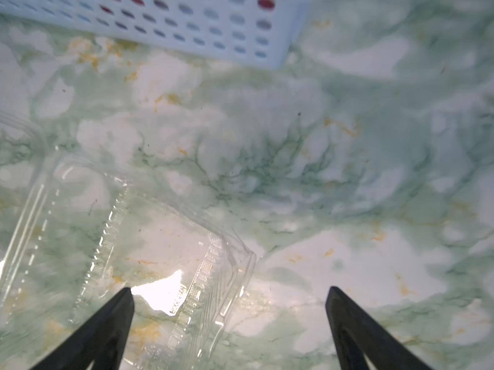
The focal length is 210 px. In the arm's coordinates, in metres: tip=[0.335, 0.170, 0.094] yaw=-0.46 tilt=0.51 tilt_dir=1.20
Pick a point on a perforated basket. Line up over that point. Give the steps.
Perforated basket: at (244, 31)
Spot straight below the gripper: (230, 250)
Offset right in the picture ≈ 0.010 m
Offset up in the picture ≈ 0.135 m
Picture right, in the arm's axes = (cos(yaw), sin(yaw)) = (cos(-0.46), sin(-0.46)) = (0.896, -0.444)
Picture up, in the arm's axes = (-sin(yaw), cos(yaw)) = (0.444, 0.896)
Move = offset right · picture right + offset up · picture up = 0.010 · (0.896, -0.444) + 0.135 · (0.444, 0.896) = (0.069, 0.117) m
Target = tip + move = (0.335, 0.170) + (0.069, 0.117) = (0.404, 0.287) m
Length of the move = √(0.069² + 0.117²) = 0.136 m
Lined up before moving (within 0.02 m)? 0.136 ≥ 0.02, so no
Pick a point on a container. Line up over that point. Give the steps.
Container: at (75, 232)
Spot straight below the gripper: (230, 250)
Offset right in the picture ≈ -0.136 m
Offset up in the picture ≈ 0.012 m
Picture right, in the arm's axes = (cos(yaw), sin(yaw)) = (cos(-0.46), sin(-0.46)) = (0.896, -0.444)
Picture up, in the arm's axes = (-sin(yaw), cos(yaw)) = (0.444, 0.896)
Move = offset right · picture right + offset up · picture up = -0.136 · (0.896, -0.444) + 0.012 · (0.444, 0.896) = (-0.117, 0.071) m
Target = tip + move = (0.335, 0.170) + (-0.117, 0.071) = (0.218, 0.241) m
Length of the move = √((-0.117)² + 0.071²) = 0.137 m
Lined up before moving (within 0.02 m)? 0.137 ≥ 0.02, so no
